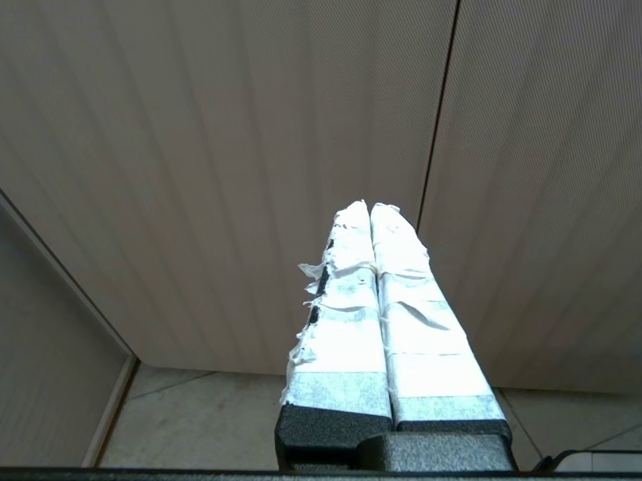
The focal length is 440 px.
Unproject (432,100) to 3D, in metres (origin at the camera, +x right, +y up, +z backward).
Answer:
(0.085, 0.105, -0.327)

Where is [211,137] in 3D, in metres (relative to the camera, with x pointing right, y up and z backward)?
(-0.092, 0.087, -0.374)

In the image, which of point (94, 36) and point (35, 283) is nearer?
point (94, 36)

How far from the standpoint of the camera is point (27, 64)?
1.123ft

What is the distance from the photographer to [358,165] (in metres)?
0.38

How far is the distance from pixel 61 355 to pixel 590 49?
2.334 ft

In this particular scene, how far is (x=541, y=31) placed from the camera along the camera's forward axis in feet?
0.93

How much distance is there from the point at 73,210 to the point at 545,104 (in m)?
0.46

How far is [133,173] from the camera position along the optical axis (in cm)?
41.5

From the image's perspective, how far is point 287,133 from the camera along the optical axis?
0.36 m

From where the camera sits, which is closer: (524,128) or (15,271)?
(524,128)

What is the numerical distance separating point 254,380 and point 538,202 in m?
0.59

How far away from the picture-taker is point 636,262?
0.45 metres

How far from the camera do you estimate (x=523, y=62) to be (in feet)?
0.98

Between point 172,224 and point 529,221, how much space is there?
0.36 meters

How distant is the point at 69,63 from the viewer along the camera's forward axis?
0.34m

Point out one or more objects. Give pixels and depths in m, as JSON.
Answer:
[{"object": "tiled floor", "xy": [205, 421], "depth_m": 0.750}]

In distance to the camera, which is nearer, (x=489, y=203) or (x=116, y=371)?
(x=489, y=203)
